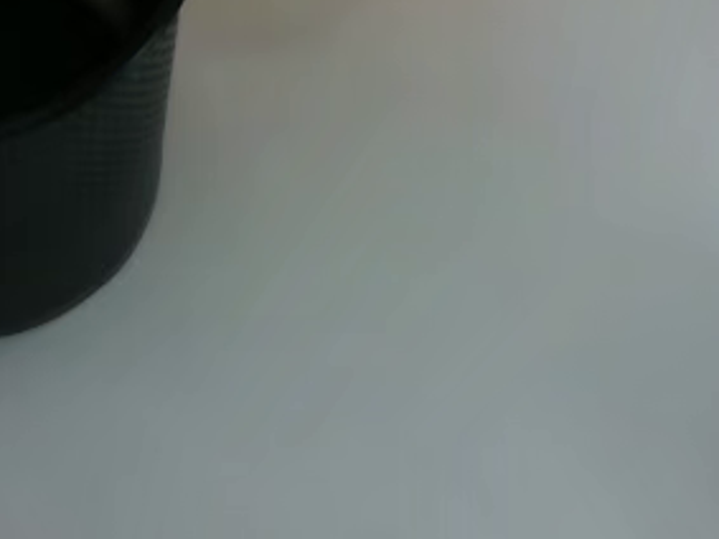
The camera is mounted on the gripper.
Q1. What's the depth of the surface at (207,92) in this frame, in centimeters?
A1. 31.4

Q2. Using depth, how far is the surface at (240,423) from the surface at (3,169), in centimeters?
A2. 9.7

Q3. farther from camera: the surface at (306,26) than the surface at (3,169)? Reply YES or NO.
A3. YES.

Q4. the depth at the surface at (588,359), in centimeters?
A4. 30.9

